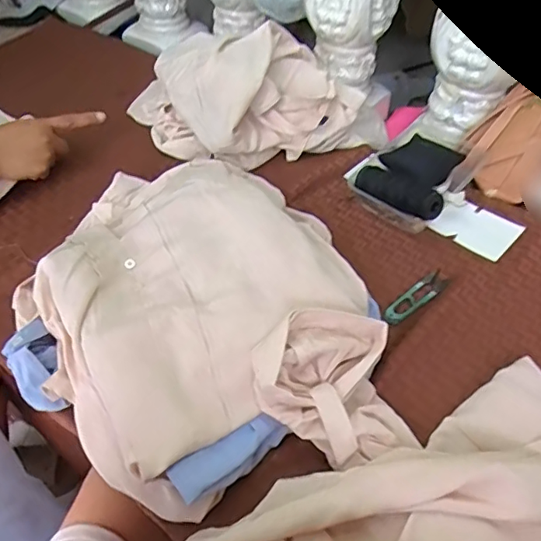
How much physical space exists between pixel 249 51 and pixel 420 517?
58.6 centimetres

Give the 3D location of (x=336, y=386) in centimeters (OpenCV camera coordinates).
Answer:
(5.9, 10.4, 47.7)

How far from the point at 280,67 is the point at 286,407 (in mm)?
467

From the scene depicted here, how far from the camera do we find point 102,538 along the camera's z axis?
0.529 metres

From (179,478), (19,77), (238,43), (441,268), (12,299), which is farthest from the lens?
(19,77)

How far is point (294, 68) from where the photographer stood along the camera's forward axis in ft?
2.376

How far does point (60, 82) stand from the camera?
0.999m

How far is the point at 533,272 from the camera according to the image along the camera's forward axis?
2.033ft

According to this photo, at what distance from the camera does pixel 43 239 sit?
2.019ft

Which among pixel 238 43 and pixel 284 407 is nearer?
pixel 284 407

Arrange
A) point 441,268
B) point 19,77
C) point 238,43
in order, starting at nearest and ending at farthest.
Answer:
point 441,268, point 238,43, point 19,77

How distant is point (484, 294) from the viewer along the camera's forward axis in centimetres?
60.0

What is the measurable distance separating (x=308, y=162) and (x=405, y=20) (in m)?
0.751

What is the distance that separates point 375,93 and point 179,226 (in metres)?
0.495

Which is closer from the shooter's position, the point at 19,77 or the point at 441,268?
the point at 441,268

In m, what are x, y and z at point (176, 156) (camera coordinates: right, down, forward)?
(-0.132, -0.159, 0.746)

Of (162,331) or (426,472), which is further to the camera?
(162,331)

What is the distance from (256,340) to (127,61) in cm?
81.6

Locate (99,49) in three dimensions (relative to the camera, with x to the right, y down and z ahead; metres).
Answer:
(-0.340, -0.441, 1.064)

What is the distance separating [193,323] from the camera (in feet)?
1.572

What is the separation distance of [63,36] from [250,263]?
2.604 feet

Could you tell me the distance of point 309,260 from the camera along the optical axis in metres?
0.531

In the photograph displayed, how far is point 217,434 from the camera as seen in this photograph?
0.444 meters
